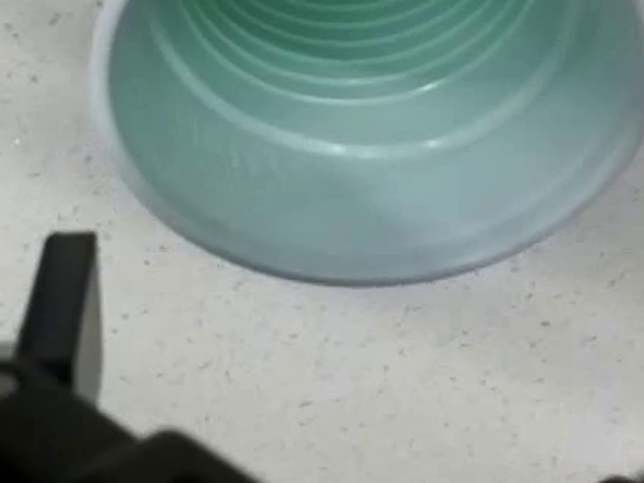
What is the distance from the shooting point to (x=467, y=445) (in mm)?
474

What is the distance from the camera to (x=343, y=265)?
0.720ft

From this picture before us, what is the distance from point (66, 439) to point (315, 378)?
0.340 metres

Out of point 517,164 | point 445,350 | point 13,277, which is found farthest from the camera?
point 445,350

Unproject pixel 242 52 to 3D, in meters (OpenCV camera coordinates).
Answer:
(-0.017, -0.041, 0.237)

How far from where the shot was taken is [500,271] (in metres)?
0.396

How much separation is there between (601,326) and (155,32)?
0.259 meters

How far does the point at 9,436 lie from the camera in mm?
102

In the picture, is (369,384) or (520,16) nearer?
(520,16)

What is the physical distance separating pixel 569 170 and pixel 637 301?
21.3 centimetres

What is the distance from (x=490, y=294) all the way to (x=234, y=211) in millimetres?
205

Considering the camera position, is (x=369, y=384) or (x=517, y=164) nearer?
(x=517, y=164)

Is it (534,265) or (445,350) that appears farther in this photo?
(445,350)

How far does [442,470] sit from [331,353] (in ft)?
0.301

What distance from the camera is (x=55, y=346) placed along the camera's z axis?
122 mm

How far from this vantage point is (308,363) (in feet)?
1.417

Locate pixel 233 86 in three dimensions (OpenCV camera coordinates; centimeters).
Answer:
(-1.9, -3.2, 23.1)

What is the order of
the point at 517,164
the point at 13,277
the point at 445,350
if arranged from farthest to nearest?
the point at 445,350
the point at 13,277
the point at 517,164

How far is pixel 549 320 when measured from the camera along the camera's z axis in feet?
1.364

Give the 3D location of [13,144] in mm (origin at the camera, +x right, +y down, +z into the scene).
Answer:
(-99, -31, 347)

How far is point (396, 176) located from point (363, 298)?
0.179 meters

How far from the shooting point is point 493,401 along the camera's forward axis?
45.1cm

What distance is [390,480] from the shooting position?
19.41 inches
